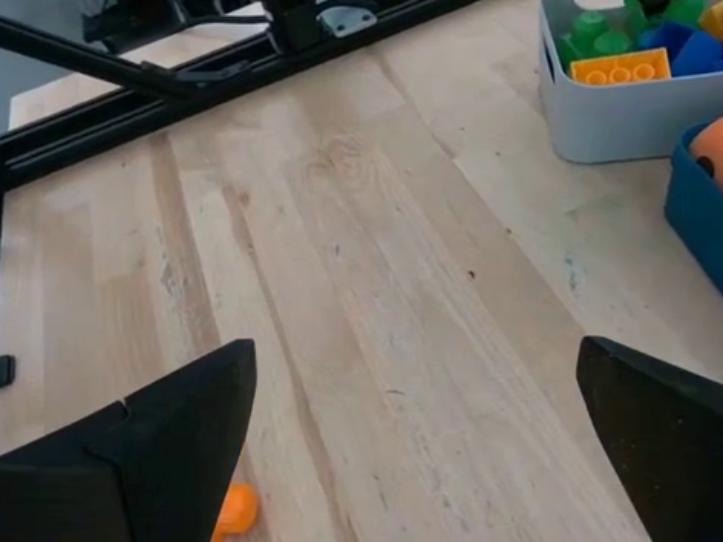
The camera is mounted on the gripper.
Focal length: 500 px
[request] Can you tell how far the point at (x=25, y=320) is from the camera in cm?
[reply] 42.2 cm
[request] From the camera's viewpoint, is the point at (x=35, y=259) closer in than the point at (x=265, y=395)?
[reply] no
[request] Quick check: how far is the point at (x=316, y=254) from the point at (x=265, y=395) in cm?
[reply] 12.1 cm
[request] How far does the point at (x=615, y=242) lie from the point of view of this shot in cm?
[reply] 35.9 cm
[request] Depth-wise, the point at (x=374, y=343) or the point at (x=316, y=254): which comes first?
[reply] the point at (x=374, y=343)
